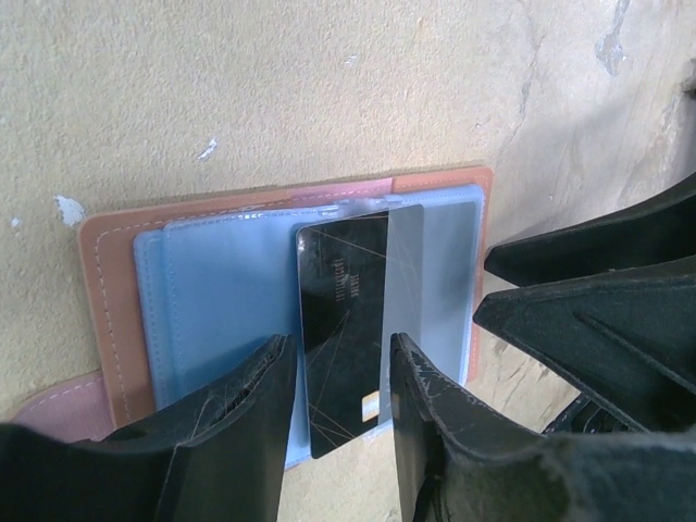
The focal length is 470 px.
1. How far is the spot at pixel [372, 40] from me, looking through this camera?
Options: 151 mm | 235 mm
151 mm
2. What is the direct line distance between the spot at pixel [326, 188] and the spot at pixel [99, 382]?
Options: 368 mm | 42 mm | 87 mm | 179 mm
87 mm
3. Camera-to-spot at pixel [145, 274] range?
Options: 69 mm | 401 mm | 124 mm | 223 mm
124 mm
4. Could you figure out which of the spot at pixel [326, 188] and the spot at pixel [99, 382] is farther away?
Options: the spot at pixel [99, 382] | the spot at pixel [326, 188]
the spot at pixel [326, 188]
5. The spot at pixel [113, 288] — depth?
Options: 324 mm | 198 mm | 74 mm | 121 mm
121 mm
6. which is deeper the spot at pixel [678, 91] or the spot at pixel [206, 336]
Options: the spot at pixel [678, 91] | the spot at pixel [206, 336]
the spot at pixel [678, 91]
7. Report the point-to-point distance between the spot at pixel [145, 274] and the spot at pixel [206, 336].
Options: 68 mm | 42 mm | 26 mm | 16 mm
26 mm
